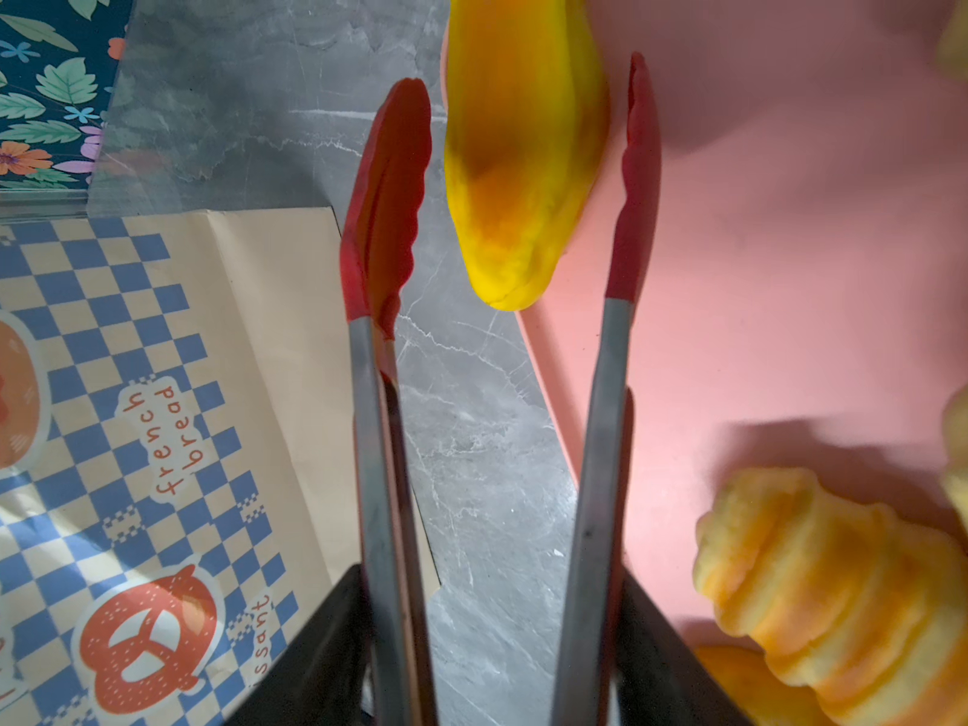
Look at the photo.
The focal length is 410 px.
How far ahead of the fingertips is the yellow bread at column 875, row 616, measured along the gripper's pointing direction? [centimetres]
0.9 cm
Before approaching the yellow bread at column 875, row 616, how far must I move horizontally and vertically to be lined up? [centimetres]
right 11.2 cm, down 2.8 cm
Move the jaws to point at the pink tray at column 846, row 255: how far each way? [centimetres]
right 11.4 cm, up 5.5 cm
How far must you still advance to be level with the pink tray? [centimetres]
6.2 cm
